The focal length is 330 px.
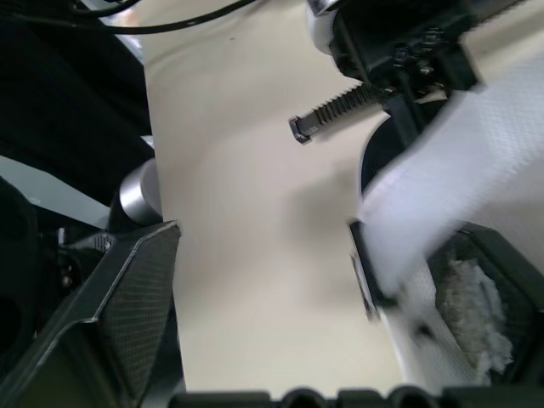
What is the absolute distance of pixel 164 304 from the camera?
8.3cm

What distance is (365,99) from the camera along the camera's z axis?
149 mm

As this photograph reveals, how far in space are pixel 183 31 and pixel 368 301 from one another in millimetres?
247

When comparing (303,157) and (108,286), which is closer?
(108,286)

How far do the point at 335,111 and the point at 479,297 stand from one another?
106 millimetres

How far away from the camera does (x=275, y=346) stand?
16.1 centimetres

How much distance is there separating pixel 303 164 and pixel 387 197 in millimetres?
88

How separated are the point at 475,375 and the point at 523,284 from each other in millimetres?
24

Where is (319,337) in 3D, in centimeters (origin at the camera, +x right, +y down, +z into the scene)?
(2.2, 6.0, 15.4)

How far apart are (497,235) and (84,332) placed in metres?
0.09

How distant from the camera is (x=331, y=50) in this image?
136mm

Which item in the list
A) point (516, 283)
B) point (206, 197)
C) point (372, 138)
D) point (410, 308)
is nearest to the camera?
point (516, 283)

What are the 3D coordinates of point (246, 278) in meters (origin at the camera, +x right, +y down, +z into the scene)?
(-0.013, 0.038, 0.177)

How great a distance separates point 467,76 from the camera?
11.3 cm

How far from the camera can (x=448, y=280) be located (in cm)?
8.3

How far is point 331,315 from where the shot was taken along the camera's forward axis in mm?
155

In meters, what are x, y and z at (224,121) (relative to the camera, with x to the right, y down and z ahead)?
(-0.030, -0.055, 0.214)

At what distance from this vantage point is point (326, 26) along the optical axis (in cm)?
12.7

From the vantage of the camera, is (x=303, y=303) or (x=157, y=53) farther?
(x=157, y=53)

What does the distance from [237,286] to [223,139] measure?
3.62 inches

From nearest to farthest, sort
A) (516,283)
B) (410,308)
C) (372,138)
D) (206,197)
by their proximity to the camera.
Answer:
(516,283)
(410,308)
(372,138)
(206,197)

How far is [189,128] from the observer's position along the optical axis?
22.5 cm

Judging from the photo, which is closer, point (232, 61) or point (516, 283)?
point (516, 283)
